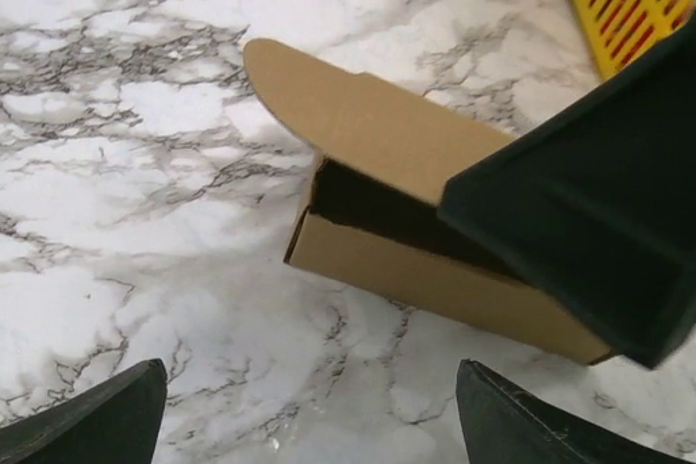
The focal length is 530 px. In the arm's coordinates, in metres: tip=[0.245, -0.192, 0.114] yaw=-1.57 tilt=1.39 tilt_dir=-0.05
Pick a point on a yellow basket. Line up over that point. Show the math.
Yellow basket: pixel (627, 14)
Spot straight below the gripper: (261, 455)
Gap right in the image ≈ 0.238 m
Gap up in the image ≈ 0.317 m
Image right, in the arm's axes = (cos(yaw), sin(yaw)) = (cos(-1.57), sin(-1.57)) = (0.001, -1.000)
Image up, in the arm's axes = (-sin(yaw), cos(yaw)) = (1.000, 0.001)
Move = gap right × image right + gap up × image up = 0.238 × (0.001, -1.000) + 0.317 × (1.000, 0.001) = (0.317, -0.238) m
New position = tip + move = (0.245, -0.192) + (0.317, -0.238) = (0.562, -0.430) m
Distance to move = √(0.317² + (-0.238)²) = 0.396 m
Already lined up (within 0.02 m)? 0.396 ≥ 0.02, so no
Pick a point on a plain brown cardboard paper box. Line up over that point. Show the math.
Plain brown cardboard paper box: pixel (369, 233)
Spot straight below the gripper: (261, 455)
Gap right in the image ≈ 0.034 m
Gap up in the image ≈ 0.085 m
Image right, in the arm's axes = (cos(yaw), sin(yaw)) = (cos(-1.57), sin(-1.57)) = (0.001, -1.000)
Image up, in the arm's axes = (-sin(yaw), cos(yaw)) = (1.000, 0.001)
Move = gap right × image right + gap up × image up = 0.034 × (0.001, -1.000) + 0.085 × (1.000, 0.001) = (0.085, -0.034) m
New position = tip + move = (0.245, -0.192) + (0.085, -0.034) = (0.330, -0.226) m
Distance to move = √(0.085² + (-0.034)²) = 0.092 m
Already lined up (within 0.02 m)? 0.092 ≥ 0.02, so no
